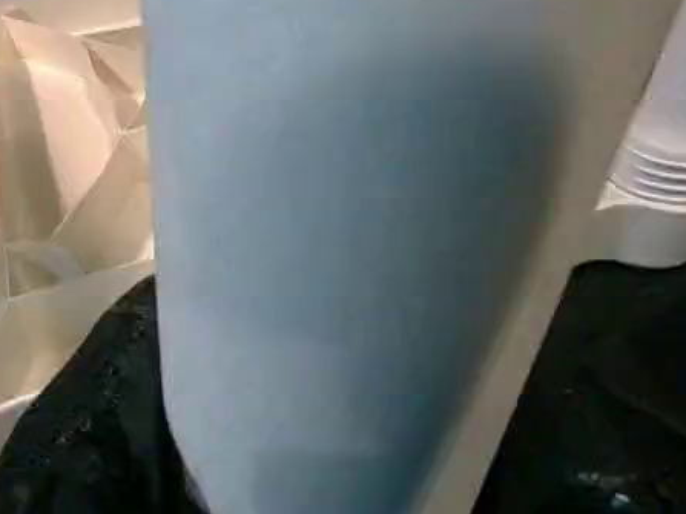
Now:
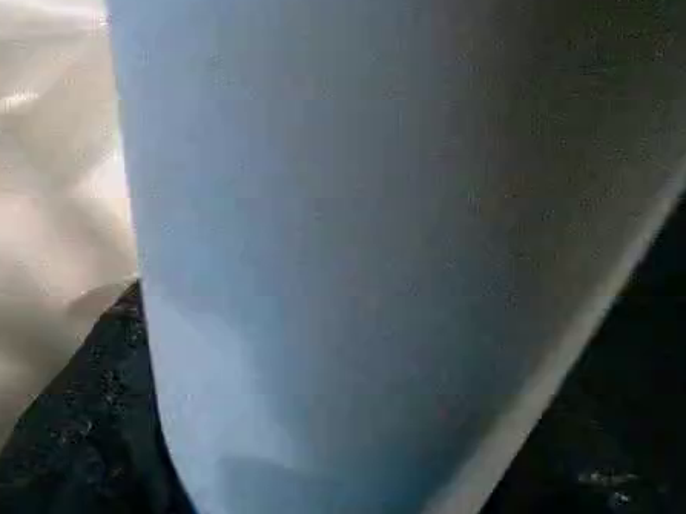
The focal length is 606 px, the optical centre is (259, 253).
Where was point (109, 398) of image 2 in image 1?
on the gripper
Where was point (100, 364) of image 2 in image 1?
on the gripper
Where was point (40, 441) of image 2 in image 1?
on the gripper
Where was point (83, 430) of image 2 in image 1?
on the gripper
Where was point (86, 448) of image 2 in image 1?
on the gripper
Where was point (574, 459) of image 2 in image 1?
on the gripper
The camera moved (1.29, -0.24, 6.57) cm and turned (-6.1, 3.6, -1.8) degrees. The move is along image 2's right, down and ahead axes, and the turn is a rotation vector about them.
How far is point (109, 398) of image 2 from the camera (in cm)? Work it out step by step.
Same point in image 1: it moves with the camera, so can't triangulate
Depth ≈ 7.0 cm
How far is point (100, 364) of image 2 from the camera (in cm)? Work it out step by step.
Same point in image 1: it moves with the camera, so can't triangulate
Depth ≈ 7.4 cm
